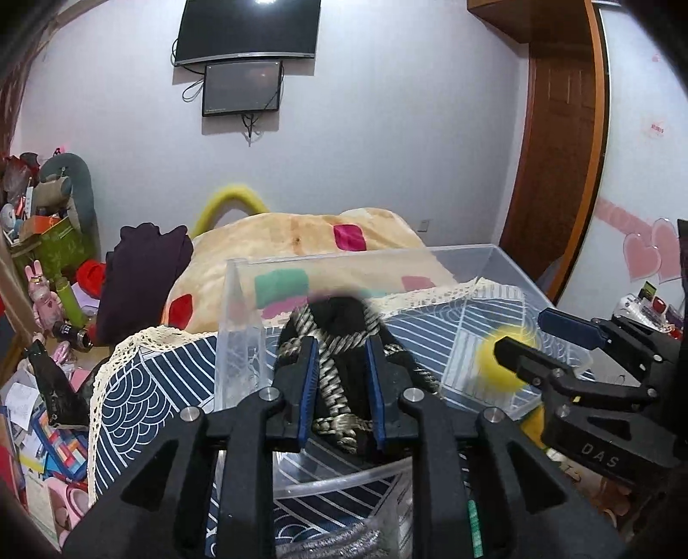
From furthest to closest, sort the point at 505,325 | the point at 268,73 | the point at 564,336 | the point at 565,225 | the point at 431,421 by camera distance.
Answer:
the point at 565,225
the point at 268,73
the point at 505,325
the point at 564,336
the point at 431,421

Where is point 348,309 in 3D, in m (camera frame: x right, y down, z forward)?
(0.002, 0.016, 0.137)

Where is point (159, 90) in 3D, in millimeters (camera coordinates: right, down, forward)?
(-955, -967, 842)

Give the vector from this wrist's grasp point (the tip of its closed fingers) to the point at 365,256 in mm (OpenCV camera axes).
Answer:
(17, -52, 85)

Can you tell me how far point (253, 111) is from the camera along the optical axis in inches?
42.00

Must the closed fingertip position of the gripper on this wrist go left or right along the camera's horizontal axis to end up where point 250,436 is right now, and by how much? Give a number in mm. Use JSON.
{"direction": "left", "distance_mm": 25}

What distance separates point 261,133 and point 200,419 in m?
1.432

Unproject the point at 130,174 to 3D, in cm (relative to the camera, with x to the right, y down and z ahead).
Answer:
(-117.4, -56.6, 101.0)

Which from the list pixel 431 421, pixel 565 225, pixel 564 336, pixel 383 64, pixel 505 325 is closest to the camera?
pixel 431 421

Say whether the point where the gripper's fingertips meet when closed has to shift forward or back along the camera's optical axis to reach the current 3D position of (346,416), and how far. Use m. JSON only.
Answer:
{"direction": "back", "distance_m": 0.030}

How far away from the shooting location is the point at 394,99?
127.9 centimetres

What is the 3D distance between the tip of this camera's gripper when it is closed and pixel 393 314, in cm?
13.5

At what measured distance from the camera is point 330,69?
1090mm

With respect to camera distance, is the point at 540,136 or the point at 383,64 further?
the point at 540,136

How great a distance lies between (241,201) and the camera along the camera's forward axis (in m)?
1.337

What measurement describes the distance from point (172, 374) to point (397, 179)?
163.2 cm

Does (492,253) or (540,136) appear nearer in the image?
(492,253)

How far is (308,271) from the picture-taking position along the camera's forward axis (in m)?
0.208

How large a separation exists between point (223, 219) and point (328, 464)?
4.773ft

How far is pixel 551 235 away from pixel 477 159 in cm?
80.8

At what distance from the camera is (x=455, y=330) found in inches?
9.67

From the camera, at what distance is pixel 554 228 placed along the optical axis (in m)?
1.470

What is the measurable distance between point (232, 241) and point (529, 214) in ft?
6.894

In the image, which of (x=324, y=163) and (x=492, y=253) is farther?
(x=324, y=163)

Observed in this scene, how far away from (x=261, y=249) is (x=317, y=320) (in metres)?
0.514

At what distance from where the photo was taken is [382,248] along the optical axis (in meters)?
0.733

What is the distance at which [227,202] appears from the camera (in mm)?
1310
